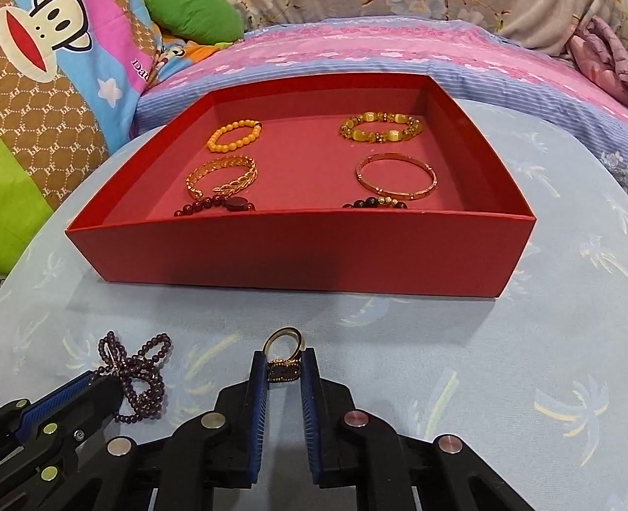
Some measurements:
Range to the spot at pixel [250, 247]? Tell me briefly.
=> Maybe 129 millimeters.
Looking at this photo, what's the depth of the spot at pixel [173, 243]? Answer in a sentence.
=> I'd estimate 133 millimeters.
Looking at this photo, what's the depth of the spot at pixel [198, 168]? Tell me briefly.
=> Somewhere near 243 millimeters.
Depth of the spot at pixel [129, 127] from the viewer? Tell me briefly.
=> Estimated at 433 millimeters.
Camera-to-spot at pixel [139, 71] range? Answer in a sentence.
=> I'd estimate 453 millimeters.
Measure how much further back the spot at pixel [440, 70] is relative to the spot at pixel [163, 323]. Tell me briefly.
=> Approximately 205 millimeters.
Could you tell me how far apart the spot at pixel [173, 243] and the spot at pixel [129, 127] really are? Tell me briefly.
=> Roughly 450 millimeters.
